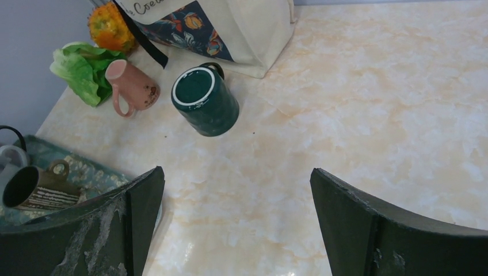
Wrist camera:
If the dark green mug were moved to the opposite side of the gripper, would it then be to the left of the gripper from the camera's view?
no
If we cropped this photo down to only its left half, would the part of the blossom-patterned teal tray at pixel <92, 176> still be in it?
yes
